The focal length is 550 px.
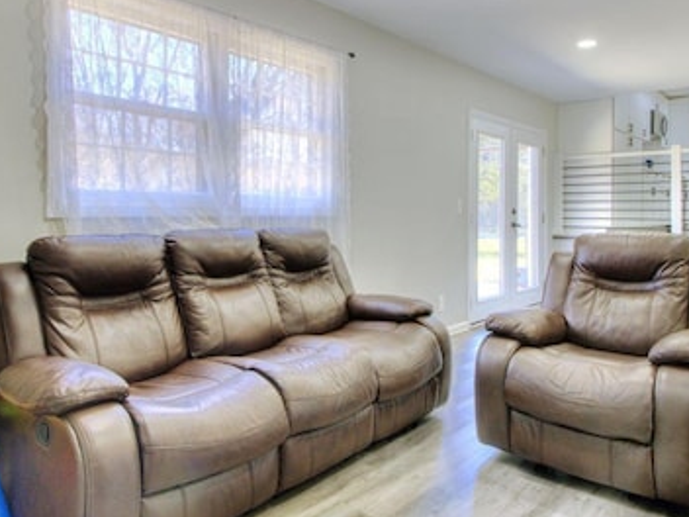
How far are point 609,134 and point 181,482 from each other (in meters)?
6.34

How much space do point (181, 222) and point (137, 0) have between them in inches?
43.6

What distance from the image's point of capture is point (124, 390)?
69.1 inches

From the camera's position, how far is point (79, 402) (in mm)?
1661

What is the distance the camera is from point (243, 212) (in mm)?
3147

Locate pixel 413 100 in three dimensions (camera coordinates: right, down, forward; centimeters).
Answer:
(57, -132, 443)

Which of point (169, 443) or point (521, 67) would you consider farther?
point (521, 67)

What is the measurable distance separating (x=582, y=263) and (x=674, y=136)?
20.9ft

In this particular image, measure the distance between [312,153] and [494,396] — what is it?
1858mm

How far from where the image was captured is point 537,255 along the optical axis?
6.55 metres

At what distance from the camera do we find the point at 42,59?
2.30 m

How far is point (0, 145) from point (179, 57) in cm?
95

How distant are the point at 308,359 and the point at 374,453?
24.5 inches

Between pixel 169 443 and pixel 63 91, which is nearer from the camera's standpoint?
pixel 169 443

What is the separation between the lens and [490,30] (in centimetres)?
412

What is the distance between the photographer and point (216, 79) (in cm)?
293

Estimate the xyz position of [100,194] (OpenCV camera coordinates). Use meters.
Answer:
(-1.13, -0.30, 2.53)

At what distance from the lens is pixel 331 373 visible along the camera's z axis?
2.34 m

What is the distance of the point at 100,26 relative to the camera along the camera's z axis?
8.06 feet

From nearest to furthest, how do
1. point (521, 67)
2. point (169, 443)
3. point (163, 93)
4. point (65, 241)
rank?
point (169, 443) < point (65, 241) < point (163, 93) < point (521, 67)

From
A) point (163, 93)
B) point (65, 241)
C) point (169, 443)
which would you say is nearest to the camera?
point (169, 443)

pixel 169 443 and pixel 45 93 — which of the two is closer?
pixel 169 443

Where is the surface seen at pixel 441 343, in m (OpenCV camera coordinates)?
(0.52, 0.44, 2.97)
